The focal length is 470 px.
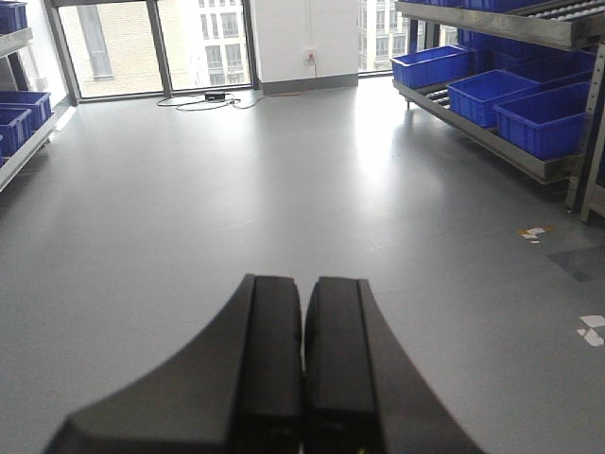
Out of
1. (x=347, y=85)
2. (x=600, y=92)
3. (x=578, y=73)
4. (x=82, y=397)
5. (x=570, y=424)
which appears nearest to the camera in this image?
(x=570, y=424)

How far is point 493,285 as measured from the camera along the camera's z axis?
154.9 cm

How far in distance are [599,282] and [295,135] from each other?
184.8cm

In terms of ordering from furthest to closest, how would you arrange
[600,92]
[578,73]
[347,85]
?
[347,85]
[578,73]
[600,92]

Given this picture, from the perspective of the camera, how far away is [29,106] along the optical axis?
2.633 m

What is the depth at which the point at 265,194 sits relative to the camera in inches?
87.63

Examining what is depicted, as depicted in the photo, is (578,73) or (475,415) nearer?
(475,415)

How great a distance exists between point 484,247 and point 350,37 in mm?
2555

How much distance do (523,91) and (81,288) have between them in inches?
80.31

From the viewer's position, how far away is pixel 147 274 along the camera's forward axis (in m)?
1.705

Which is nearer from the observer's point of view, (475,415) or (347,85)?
(475,415)

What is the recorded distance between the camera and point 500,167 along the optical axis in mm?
2316

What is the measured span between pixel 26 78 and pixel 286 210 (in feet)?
6.811

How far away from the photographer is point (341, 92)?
3783mm

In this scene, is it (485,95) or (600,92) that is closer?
(600,92)

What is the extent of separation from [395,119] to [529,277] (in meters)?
1.716

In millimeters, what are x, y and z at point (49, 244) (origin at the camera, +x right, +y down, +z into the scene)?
(-999, 156, 1941)

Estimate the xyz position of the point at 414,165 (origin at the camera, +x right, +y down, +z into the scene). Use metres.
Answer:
(0.637, -0.210, 2.405)

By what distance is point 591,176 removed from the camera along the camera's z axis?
1.765 meters

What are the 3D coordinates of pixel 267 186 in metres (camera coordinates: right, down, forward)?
(-0.119, -0.099, 2.299)

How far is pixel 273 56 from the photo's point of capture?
12.302 feet

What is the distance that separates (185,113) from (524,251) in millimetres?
2603

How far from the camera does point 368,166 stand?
8.004 feet
